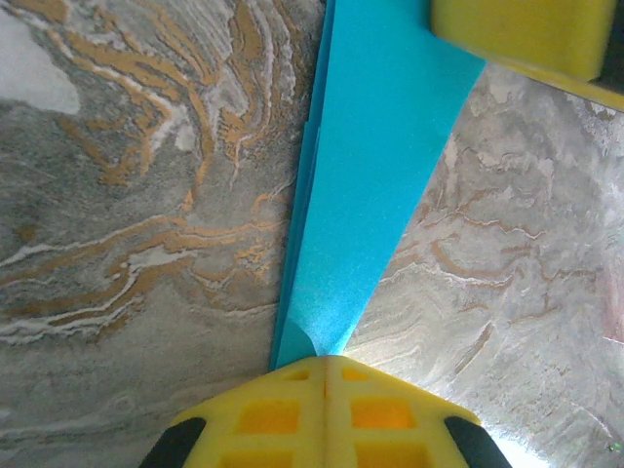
The Euclidean distance from the plane at column 375, row 166 to the surface at column 324, row 241 measures 2.2 centimeters.
A string stretched from the surface at column 169, row 222 to the surface at column 242, row 395 would measure 3.4 centimeters.
Relative to the camera, the plane at column 375, row 166 sits at a depth of 9.3 centimeters.
In camera coordinates, the surface at column 169, row 222 has a depth of 6.9 centimeters.
In this image, the depth of the surface at column 259, row 240 is roughly 8.0 centimeters.
The surface at column 213, row 220 and the surface at column 312, row 136 are 2.8 centimeters apart.
